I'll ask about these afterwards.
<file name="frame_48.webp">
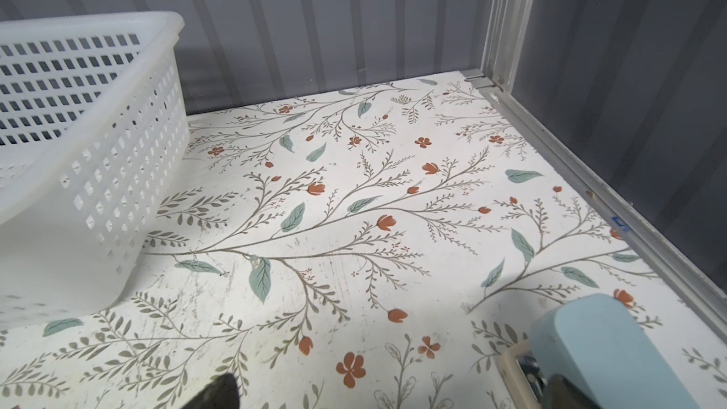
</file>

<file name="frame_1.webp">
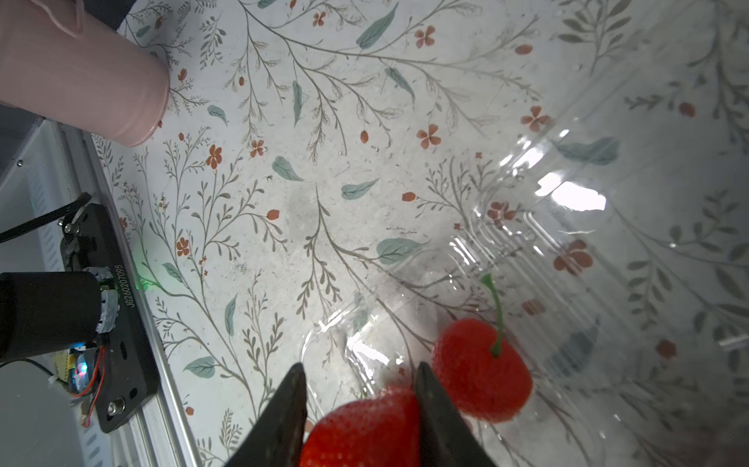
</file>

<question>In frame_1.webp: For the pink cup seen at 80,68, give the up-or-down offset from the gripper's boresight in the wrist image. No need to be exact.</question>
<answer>101 mm up</answer>
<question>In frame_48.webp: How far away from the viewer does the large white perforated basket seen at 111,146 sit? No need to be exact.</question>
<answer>around 181 mm</answer>
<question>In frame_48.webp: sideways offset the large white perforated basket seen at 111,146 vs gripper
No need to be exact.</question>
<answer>167 mm to the left</answer>
